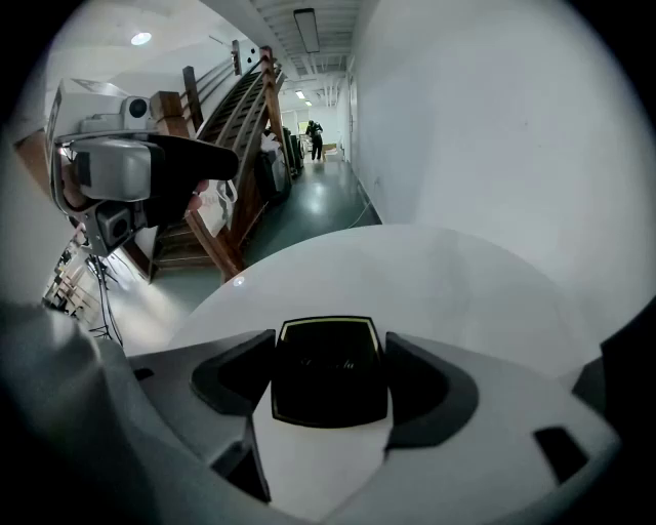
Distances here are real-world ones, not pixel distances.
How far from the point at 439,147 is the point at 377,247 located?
67.2 cm

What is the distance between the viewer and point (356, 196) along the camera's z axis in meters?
2.10

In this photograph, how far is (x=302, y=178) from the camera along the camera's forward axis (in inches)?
112.40

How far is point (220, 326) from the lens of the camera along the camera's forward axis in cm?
11.9

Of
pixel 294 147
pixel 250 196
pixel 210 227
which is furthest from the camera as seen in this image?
pixel 294 147

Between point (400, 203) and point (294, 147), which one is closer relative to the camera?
point (400, 203)

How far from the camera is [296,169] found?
3005 mm

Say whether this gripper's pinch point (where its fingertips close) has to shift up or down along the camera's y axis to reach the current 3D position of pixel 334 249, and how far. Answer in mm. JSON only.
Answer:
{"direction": "up", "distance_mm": 66}

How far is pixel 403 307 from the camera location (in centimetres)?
12.1

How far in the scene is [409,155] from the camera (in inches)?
29.37

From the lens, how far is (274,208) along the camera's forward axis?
205.6 cm

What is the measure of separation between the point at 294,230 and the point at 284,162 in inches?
51.19

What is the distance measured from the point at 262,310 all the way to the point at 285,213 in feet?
6.45

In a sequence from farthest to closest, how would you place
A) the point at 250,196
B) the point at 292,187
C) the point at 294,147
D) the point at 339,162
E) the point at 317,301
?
the point at 339,162 > the point at 294,147 > the point at 292,187 > the point at 250,196 > the point at 317,301

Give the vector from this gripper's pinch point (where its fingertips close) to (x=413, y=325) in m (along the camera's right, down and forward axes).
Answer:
(0.073, -0.002, 0.002)

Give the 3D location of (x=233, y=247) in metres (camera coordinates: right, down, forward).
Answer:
(-0.701, -0.094, 1.029)

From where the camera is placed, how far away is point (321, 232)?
1587 mm

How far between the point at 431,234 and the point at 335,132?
16.606ft

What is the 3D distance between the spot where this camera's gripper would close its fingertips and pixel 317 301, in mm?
31

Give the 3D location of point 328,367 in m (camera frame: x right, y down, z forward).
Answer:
(-0.001, 0.072, 0.093)

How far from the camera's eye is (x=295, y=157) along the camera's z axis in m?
3.00

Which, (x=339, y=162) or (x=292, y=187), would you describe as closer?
(x=292, y=187)

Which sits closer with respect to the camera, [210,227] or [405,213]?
[210,227]

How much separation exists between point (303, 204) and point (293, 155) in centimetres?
163.5

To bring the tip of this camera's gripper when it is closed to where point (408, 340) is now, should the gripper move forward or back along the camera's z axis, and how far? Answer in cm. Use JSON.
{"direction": "back", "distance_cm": 2.2}

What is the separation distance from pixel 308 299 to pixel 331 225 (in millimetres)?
1582

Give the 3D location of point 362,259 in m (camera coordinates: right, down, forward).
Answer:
(0.035, -0.001, 0.164)
